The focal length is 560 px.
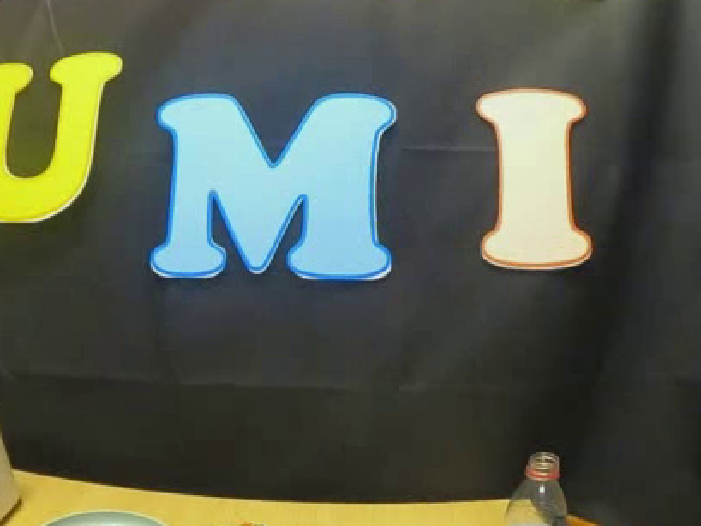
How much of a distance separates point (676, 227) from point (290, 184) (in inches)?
23.09

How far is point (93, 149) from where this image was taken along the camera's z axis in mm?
783

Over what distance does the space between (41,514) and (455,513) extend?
591 mm

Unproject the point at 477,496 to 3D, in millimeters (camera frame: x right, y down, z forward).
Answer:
(197, 419, 788)

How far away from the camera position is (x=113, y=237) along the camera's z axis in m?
0.789

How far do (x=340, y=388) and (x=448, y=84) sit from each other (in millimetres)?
544

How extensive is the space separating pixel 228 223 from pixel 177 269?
109 millimetres

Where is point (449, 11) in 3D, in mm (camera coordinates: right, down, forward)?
(151, -469, 804)

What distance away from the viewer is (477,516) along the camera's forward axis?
0.675 m

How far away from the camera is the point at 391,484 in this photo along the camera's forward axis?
78.7 cm

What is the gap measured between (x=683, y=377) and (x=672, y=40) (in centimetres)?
65.3

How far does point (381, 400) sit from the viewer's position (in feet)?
2.588

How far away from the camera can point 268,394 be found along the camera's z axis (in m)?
0.789

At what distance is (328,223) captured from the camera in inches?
31.28

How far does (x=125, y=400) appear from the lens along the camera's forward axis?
78.7cm

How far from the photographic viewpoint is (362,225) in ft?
2.606

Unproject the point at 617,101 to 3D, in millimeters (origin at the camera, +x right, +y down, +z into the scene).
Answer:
(426, -307, 789)

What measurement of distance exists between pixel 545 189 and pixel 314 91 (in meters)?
0.385
